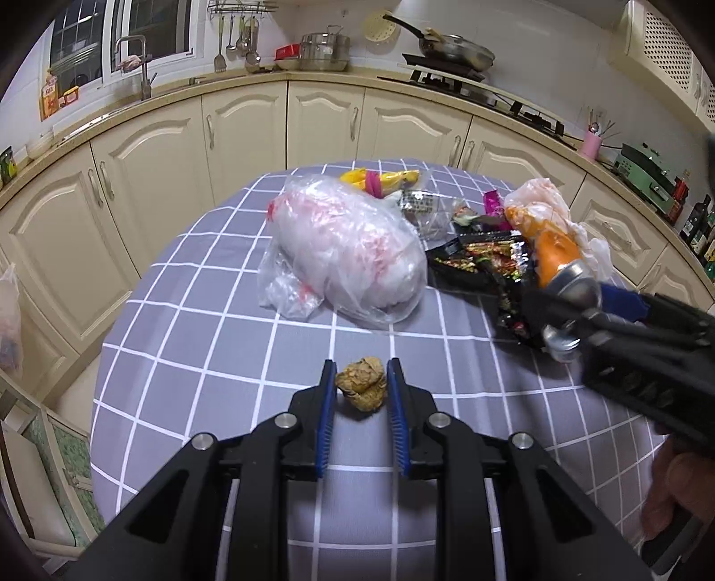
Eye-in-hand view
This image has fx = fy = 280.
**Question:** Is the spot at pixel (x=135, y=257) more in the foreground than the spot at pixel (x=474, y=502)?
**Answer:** no

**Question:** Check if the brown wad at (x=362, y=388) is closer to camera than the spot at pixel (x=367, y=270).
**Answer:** yes

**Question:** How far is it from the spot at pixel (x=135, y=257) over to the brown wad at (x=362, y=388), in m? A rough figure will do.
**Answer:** 1.08 meters

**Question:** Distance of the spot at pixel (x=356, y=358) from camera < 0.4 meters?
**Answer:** yes

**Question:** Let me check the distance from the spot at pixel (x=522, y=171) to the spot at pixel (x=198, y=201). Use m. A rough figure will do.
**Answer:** 1.18 meters

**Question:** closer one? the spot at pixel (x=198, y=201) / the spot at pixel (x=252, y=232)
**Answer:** the spot at pixel (x=252, y=232)

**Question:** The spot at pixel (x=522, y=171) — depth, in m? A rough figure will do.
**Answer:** 0.69 meters

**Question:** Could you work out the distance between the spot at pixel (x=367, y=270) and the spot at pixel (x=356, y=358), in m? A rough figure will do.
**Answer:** 0.05 meters

